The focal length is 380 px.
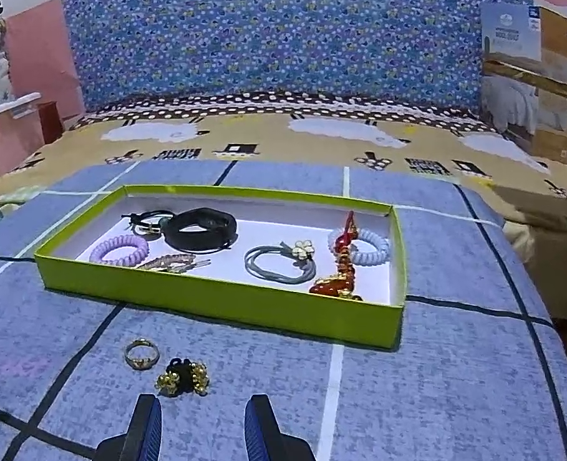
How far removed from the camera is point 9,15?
1244 millimetres

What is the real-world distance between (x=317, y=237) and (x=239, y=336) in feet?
0.468

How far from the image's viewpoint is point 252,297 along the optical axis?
23.2 cm

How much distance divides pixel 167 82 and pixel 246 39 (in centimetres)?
36.8

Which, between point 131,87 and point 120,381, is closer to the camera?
point 120,381

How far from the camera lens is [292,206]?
0.367 m

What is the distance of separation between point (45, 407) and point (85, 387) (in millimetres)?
28

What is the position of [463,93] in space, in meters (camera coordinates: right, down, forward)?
(0.762, -0.594, 1.407)

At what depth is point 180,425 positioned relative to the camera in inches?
6.77

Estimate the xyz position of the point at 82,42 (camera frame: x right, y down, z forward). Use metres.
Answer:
(-0.794, -0.869, 1.361)

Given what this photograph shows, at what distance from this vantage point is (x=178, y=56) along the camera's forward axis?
1.411m

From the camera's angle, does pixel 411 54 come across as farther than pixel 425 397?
Yes

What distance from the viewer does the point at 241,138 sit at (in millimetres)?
955

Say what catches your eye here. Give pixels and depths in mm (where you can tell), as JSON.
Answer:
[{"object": "black-and-gold ornament", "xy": [182, 379], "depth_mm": 192}, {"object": "green tray", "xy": [203, 304], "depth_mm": 244}, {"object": "gold ring", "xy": [141, 354]}]

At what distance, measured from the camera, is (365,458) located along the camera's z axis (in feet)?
0.525

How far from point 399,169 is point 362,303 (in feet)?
2.020

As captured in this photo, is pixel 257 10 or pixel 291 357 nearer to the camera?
pixel 291 357

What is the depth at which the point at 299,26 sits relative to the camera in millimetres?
1347
